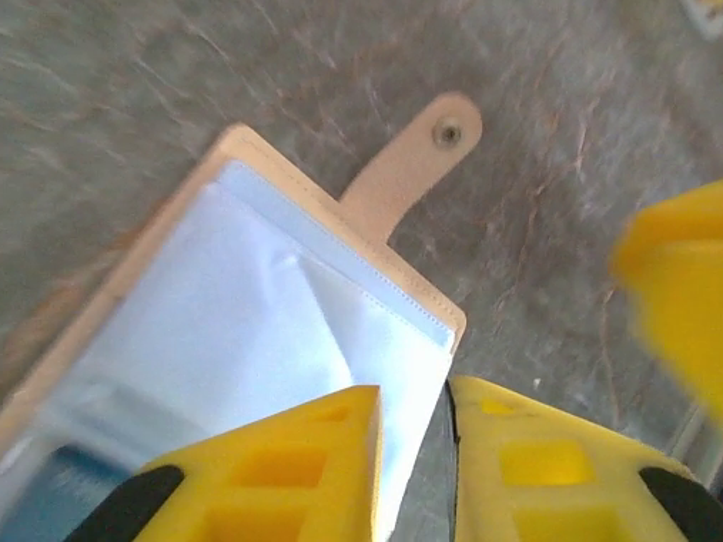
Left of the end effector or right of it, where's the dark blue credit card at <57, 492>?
Left.

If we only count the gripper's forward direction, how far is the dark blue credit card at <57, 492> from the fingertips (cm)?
Close to 0.5 centimeters.

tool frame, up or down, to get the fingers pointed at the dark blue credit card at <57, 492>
It's down.

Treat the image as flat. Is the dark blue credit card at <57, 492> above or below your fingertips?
In the image, the dark blue credit card at <57, 492> is below the fingertips.

